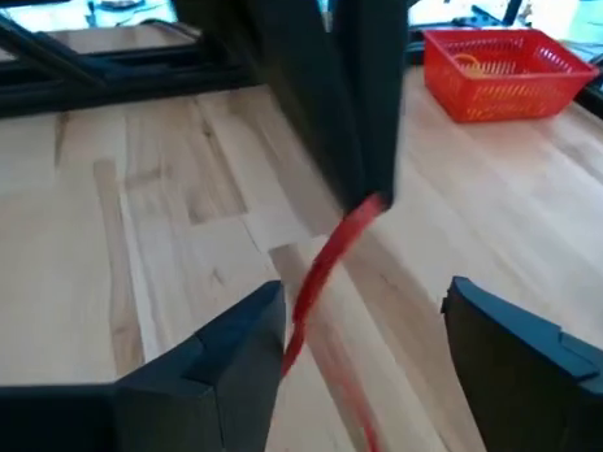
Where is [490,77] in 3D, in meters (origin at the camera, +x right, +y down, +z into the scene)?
(0.177, -0.139, 0.381)

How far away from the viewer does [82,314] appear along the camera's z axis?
0.256m

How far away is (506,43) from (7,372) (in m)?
0.547

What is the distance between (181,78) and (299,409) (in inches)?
13.25

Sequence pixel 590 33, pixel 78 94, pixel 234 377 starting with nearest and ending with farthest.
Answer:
1. pixel 234 377
2. pixel 78 94
3. pixel 590 33

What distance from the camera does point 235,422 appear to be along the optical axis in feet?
0.218

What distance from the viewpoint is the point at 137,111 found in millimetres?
410

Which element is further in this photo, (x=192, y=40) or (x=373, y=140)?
(x=192, y=40)

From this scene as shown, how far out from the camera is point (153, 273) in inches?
10.97

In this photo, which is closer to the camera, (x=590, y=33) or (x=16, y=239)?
(x=16, y=239)

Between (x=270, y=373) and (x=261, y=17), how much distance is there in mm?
71

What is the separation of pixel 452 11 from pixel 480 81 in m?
0.313

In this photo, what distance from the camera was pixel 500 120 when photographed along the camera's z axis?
0.427 metres

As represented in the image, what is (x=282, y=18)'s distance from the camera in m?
0.080

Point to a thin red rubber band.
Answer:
(325, 272)

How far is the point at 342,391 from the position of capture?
22.8 centimetres

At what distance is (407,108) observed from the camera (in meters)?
0.438

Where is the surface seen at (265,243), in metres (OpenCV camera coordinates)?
(-0.024, 0.012, 0.300)
